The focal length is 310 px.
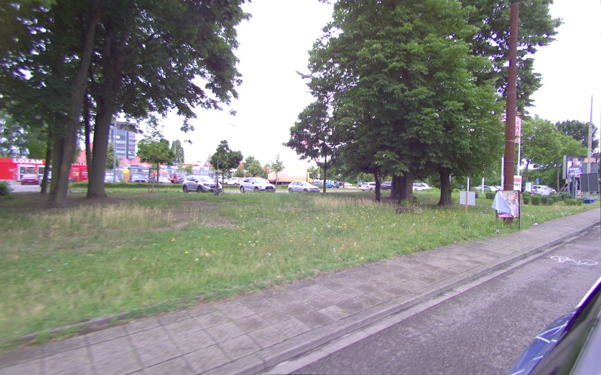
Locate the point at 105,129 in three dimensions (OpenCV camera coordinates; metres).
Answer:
(-10.10, -2.78, 16.48)

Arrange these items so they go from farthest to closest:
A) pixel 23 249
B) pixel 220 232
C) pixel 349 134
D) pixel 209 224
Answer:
pixel 349 134, pixel 209 224, pixel 220 232, pixel 23 249

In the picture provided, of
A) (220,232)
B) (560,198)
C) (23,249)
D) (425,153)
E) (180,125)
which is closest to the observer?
(23,249)

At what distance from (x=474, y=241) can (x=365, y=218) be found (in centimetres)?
306

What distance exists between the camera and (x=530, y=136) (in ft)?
166

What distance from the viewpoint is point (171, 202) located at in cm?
1657

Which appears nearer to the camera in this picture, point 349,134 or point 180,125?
point 180,125

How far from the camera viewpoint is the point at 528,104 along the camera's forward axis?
21.0 metres

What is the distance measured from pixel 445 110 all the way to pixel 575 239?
22.9ft

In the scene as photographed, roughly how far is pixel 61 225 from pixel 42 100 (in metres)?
5.58

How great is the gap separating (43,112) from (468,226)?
1448cm

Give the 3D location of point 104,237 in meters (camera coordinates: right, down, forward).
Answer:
(-4.36, 1.17, 7.05)

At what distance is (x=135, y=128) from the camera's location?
19.6 m

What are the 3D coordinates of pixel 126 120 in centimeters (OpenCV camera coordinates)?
(-1045, -373, 1908)

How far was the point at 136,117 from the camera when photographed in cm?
1900

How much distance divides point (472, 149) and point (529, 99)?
8211mm

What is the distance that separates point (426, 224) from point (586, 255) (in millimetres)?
3423

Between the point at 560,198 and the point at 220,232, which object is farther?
the point at 560,198

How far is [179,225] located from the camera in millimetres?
9068

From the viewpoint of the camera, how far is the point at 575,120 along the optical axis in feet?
240

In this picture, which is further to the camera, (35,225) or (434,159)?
(434,159)

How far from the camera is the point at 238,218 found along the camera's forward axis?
10487 millimetres

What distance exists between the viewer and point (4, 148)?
2825 inches
